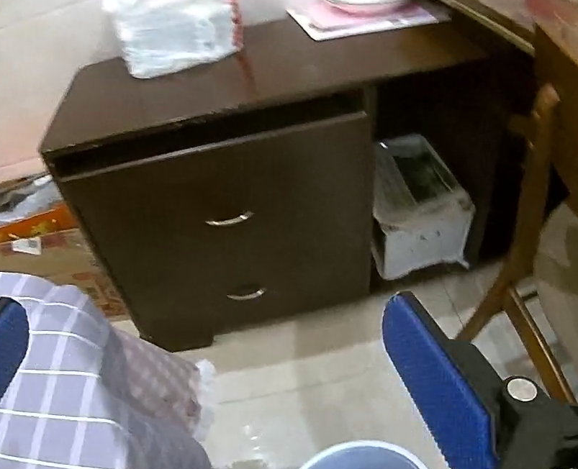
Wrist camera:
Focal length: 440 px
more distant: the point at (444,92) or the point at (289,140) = point at (444,92)
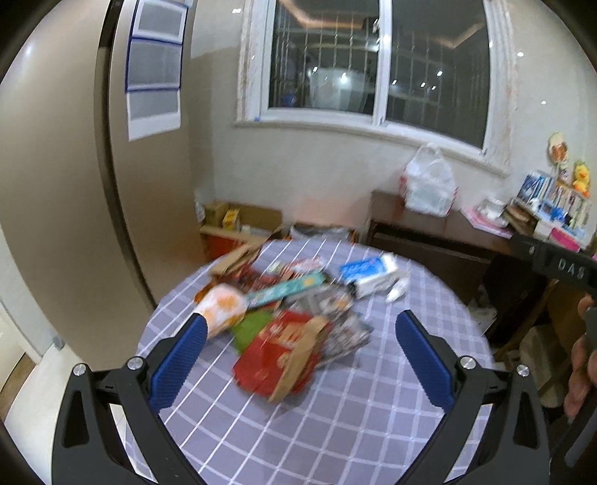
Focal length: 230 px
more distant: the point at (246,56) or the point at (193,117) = point at (193,117)
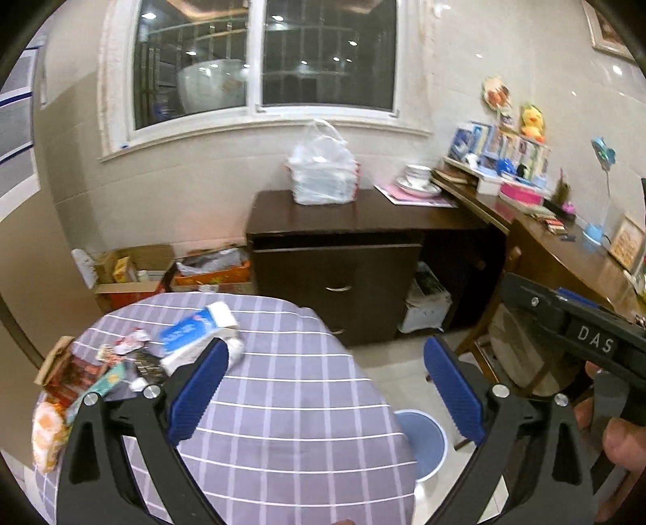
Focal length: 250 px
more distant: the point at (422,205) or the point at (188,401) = point at (422,205)
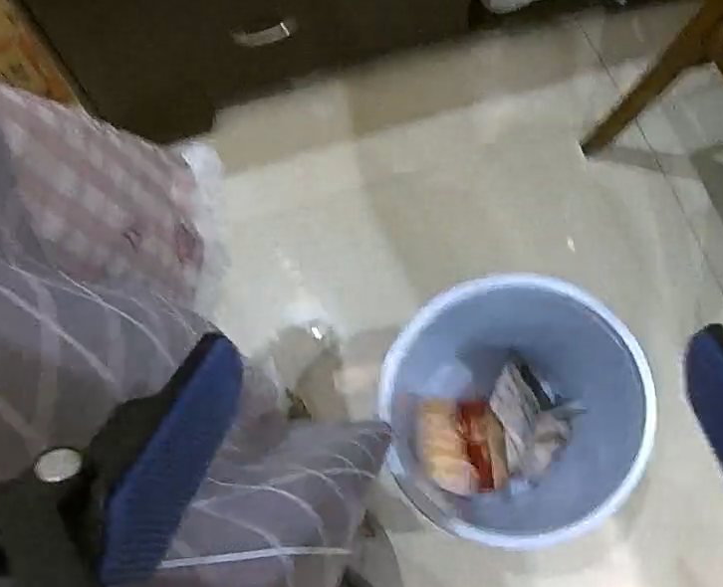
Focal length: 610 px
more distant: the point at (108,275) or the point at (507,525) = point at (507,525)
